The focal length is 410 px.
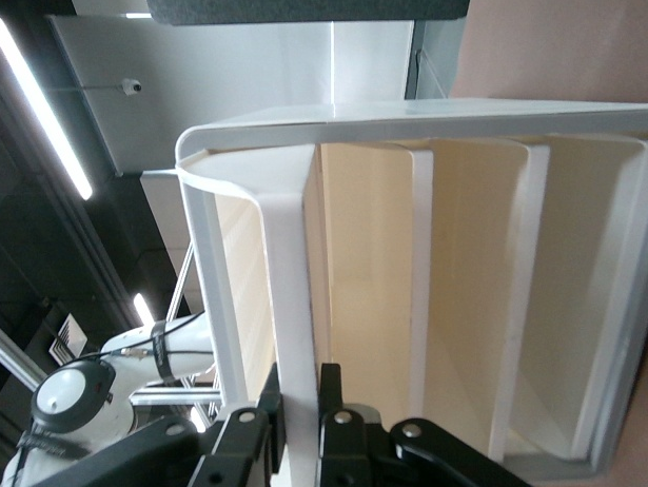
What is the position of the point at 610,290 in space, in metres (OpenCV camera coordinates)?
(0.192, 0.032, 0.268)

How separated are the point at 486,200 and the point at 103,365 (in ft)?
1.679

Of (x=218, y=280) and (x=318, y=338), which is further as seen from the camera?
(x=218, y=280)

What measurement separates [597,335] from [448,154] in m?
0.168

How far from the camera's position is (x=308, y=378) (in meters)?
0.133

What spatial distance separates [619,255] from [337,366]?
216 millimetres

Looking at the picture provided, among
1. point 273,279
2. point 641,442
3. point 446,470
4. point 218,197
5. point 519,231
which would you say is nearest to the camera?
point 446,470

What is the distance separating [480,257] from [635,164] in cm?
10.6

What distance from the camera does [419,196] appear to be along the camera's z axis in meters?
0.236

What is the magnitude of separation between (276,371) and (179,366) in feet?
1.579

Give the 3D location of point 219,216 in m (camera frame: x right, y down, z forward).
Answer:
(-0.060, -0.015, 0.235)

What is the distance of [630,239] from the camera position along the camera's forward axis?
25.2cm

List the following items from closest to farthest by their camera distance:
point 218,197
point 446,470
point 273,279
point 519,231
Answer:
point 446,470 → point 273,279 → point 218,197 → point 519,231

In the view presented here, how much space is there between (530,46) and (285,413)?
44.5 cm

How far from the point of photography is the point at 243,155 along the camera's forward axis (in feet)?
0.621

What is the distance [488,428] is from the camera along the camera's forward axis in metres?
0.314

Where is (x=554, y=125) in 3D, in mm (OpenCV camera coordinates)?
(123, -62, 214)

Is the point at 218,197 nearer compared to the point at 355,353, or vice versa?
the point at 218,197

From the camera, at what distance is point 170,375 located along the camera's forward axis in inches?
22.77

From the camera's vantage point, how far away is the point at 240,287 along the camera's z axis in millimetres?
262

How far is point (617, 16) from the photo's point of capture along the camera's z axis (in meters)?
0.294

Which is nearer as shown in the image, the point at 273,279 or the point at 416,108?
the point at 273,279

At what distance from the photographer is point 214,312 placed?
247 millimetres
